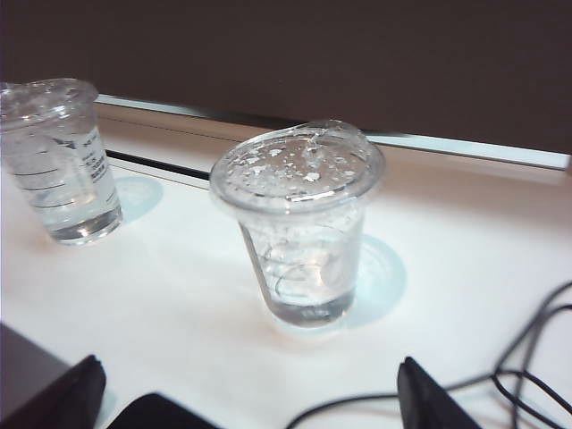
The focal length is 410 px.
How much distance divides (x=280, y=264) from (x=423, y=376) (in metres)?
0.137

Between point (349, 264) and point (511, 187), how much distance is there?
0.224 m

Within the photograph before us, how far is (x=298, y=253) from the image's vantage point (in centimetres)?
21.1

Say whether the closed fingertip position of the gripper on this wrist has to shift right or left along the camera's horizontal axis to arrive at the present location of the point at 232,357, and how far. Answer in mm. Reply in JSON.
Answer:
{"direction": "left", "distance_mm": 27}

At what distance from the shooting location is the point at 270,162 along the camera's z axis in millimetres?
226

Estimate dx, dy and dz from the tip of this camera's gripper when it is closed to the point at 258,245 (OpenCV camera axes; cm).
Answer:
(-0.8, -2.0, 12.2)

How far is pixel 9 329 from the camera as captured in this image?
0.860ft

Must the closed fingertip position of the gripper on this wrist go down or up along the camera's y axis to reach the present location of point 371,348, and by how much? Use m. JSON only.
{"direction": "down", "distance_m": 0.044}

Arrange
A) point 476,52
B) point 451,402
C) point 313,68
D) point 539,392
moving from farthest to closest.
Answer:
point 313,68, point 476,52, point 539,392, point 451,402

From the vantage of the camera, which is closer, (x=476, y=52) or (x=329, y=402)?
(x=329, y=402)

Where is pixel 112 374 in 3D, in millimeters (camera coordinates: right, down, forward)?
(-109, 98, 248)

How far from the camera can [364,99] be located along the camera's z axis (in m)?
0.436

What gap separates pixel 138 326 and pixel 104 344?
2.3 cm

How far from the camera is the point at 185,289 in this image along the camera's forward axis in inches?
11.94

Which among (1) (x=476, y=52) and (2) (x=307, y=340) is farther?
(1) (x=476, y=52)

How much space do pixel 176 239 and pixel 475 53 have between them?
1.015ft

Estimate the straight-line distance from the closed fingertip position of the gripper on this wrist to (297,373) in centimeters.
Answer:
15.2

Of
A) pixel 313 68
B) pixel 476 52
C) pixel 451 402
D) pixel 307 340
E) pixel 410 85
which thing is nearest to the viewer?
pixel 451 402

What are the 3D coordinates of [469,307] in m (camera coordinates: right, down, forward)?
(0.116, 0.061, 0.265)

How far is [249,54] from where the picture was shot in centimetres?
47.6

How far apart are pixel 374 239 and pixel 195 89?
0.354 meters

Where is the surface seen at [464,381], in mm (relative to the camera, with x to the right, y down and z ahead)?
(94, 92, 223)

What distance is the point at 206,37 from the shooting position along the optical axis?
1.621 feet

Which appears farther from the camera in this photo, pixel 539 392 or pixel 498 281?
pixel 498 281

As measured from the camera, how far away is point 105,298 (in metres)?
0.304

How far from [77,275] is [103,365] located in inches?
4.01

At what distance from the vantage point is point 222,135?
0.538 metres
